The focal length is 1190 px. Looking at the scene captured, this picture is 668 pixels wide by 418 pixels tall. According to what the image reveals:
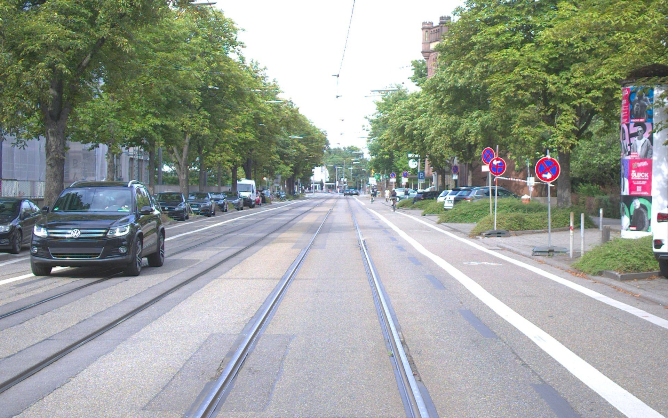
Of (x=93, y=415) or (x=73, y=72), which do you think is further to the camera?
(x=73, y=72)

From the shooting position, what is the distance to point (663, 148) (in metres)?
27.3

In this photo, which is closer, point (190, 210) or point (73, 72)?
point (73, 72)

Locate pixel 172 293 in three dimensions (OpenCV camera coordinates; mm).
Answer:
(-2303, 1267, 17229)

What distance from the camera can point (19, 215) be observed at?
1186 inches

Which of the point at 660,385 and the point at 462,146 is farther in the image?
the point at 462,146

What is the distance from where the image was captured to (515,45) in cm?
4299

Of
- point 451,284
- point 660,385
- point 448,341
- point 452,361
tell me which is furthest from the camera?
point 451,284

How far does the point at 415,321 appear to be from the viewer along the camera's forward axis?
13870 mm

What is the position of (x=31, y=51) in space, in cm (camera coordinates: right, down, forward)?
(-813, -412, 3228)

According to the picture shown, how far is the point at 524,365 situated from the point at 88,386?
3810mm

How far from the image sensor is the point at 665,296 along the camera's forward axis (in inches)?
688

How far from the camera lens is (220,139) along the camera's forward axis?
75.1 meters

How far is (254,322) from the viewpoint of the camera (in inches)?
532

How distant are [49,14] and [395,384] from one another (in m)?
25.9

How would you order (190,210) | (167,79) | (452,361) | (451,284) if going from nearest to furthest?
(452,361), (451,284), (167,79), (190,210)

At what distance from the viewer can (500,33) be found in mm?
41337

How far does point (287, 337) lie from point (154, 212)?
1021 cm

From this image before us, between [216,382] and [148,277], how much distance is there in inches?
426

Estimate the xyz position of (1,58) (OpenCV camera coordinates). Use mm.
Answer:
(-8721, -3828, 31507)

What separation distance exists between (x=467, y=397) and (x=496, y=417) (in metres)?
0.72

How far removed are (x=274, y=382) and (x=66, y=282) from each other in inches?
419

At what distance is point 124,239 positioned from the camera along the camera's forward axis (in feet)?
67.5
